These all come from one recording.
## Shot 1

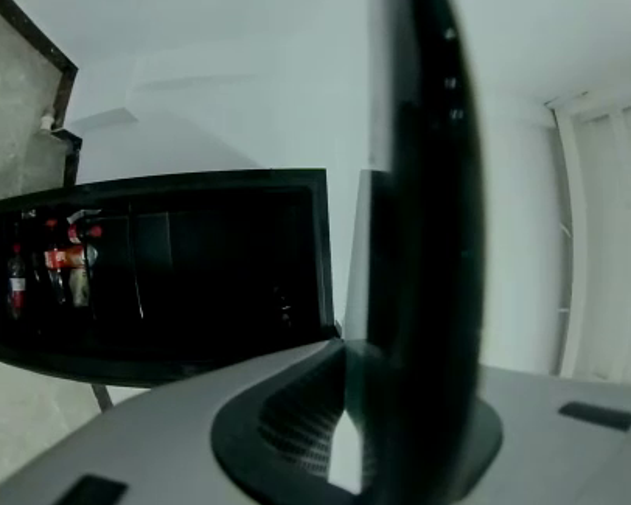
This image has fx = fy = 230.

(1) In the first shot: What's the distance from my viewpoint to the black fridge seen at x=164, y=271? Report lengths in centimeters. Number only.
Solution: 69.1
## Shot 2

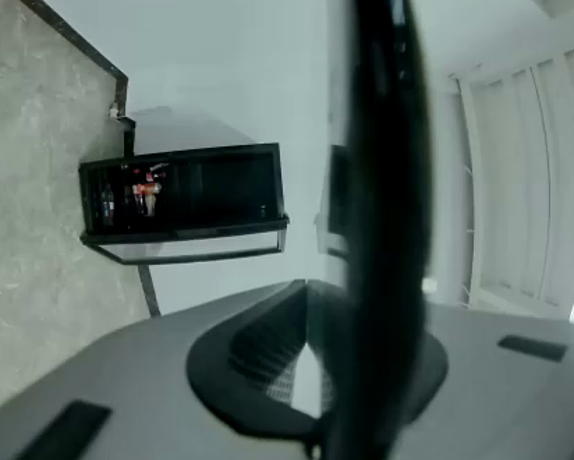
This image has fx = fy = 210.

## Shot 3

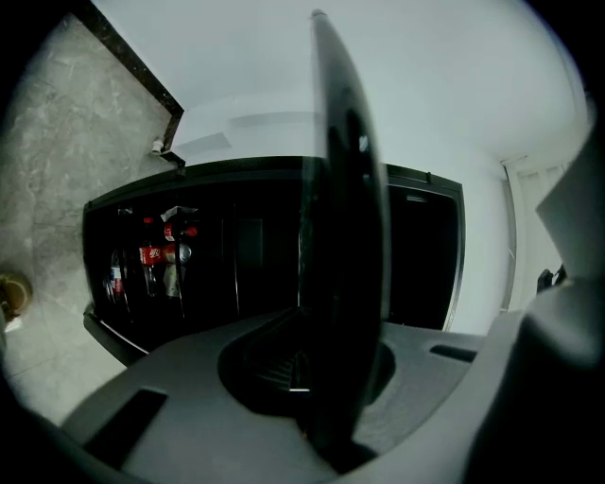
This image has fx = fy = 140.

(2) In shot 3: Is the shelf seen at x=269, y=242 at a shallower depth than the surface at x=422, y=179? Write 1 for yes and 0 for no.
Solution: 0
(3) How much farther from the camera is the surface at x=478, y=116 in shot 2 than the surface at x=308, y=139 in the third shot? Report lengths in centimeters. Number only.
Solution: 59.9
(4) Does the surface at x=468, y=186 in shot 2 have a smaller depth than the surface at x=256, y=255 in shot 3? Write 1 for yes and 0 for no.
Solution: 0
